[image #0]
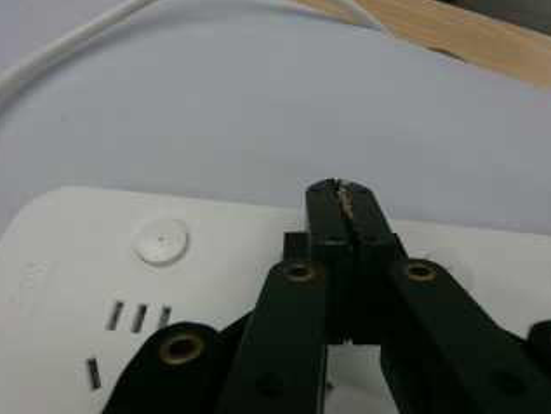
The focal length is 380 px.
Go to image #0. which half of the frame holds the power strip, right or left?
left
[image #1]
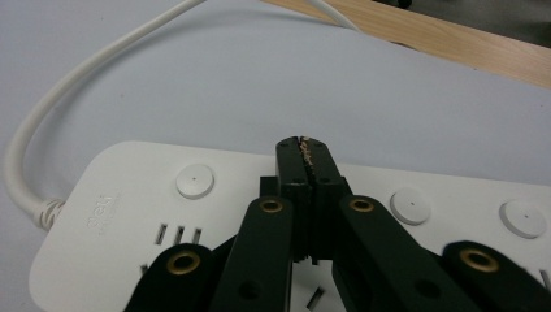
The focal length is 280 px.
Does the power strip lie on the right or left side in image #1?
left
